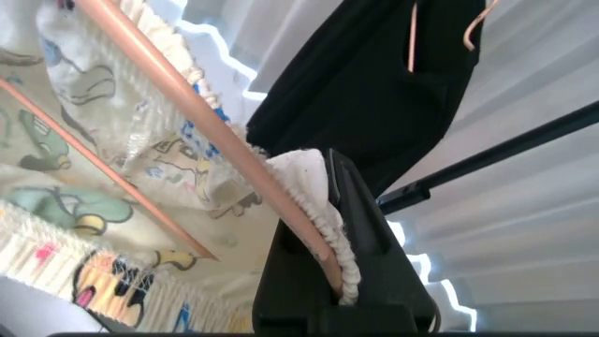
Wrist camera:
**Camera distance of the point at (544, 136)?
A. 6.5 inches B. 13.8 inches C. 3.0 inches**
B

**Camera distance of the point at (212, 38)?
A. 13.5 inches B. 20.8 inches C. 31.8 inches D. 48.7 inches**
D

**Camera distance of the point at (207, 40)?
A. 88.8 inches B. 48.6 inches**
B

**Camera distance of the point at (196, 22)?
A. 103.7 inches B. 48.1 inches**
B

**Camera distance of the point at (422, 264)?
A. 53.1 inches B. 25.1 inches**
A

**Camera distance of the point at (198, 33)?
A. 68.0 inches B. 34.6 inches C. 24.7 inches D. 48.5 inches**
D

